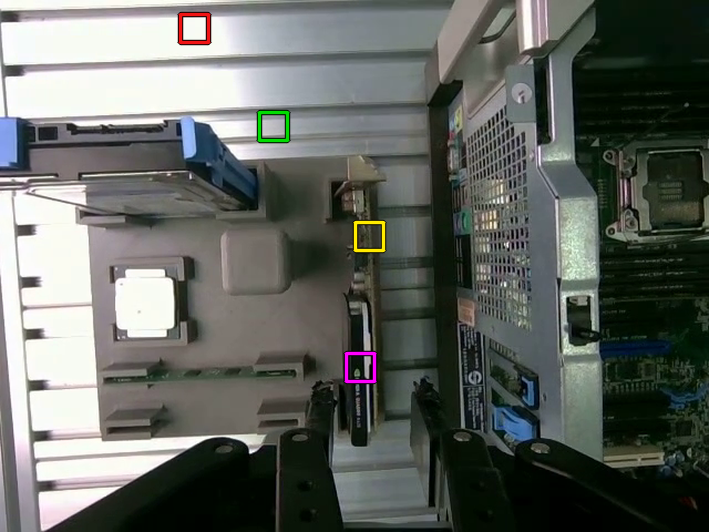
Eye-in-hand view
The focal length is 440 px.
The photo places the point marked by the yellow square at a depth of 25.7 centimetres.
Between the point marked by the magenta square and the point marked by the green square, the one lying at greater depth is the point marked by the green square.
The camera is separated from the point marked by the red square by 32.8 centimetres.
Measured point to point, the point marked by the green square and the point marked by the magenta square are 19.4 centimetres apart.
